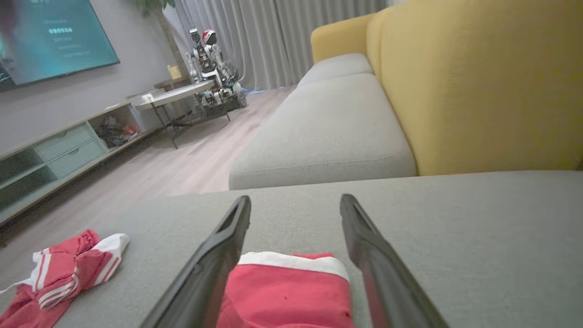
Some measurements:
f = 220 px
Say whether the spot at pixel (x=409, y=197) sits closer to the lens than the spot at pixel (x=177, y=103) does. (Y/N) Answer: Y
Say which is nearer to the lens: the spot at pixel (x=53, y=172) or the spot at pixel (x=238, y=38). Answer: the spot at pixel (x=53, y=172)
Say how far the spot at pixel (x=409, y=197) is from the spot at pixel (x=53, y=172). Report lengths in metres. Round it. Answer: 2.4 meters
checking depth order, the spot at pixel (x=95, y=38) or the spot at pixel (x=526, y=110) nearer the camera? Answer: the spot at pixel (x=526, y=110)
